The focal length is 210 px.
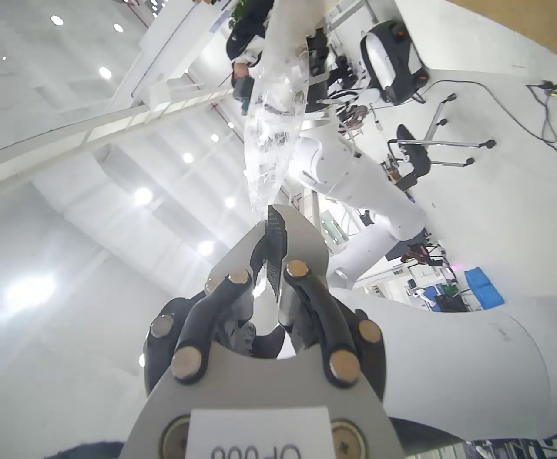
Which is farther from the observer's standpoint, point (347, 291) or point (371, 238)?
point (371, 238)

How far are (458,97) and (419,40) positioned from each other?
145.2 centimetres

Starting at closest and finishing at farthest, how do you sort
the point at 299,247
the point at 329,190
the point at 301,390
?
the point at 301,390 < the point at 299,247 < the point at 329,190

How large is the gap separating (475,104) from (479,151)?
409 mm

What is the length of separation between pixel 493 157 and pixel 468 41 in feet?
5.328

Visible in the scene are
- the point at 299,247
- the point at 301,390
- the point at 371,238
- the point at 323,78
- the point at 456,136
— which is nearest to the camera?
the point at 301,390

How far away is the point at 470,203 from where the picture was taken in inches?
79.67

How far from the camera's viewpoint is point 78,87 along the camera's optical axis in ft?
13.378

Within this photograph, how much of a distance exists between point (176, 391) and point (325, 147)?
0.356 metres

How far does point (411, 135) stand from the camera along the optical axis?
1.632 metres

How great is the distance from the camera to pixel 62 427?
196.9cm

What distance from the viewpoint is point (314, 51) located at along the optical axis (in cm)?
28.0

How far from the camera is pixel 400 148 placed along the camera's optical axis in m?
1.756

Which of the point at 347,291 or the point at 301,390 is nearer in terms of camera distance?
the point at 301,390

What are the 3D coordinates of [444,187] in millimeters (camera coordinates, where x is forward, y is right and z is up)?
(2490, 2161, 433)

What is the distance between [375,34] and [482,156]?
4.314 ft

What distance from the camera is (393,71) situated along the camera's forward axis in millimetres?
1645

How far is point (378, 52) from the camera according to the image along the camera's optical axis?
5.452 feet

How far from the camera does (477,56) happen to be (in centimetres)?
34.0

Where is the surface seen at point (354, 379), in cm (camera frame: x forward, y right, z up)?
(5.4, 2.2, -4.2)

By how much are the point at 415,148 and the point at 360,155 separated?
65.34 inches

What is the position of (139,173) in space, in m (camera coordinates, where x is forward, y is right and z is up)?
(5.105, -3.266, 1.190)
